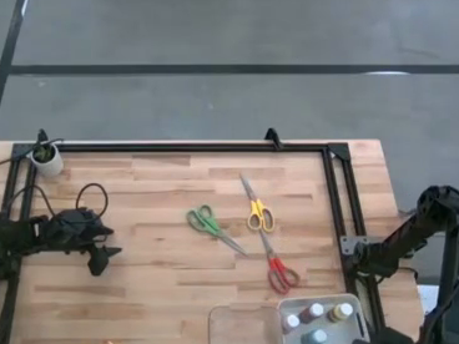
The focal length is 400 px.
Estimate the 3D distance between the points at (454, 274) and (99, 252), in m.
0.703
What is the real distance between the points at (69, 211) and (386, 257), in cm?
70.3
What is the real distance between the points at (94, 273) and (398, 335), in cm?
65.4
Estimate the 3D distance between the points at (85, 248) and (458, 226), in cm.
76.0
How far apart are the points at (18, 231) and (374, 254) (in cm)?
78.2
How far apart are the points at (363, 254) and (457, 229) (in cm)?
31.8
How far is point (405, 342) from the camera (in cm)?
72.1
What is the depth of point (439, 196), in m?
0.669
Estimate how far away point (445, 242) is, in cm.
62.2
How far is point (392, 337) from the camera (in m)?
0.724
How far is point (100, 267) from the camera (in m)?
0.956
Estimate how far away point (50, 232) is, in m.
0.896
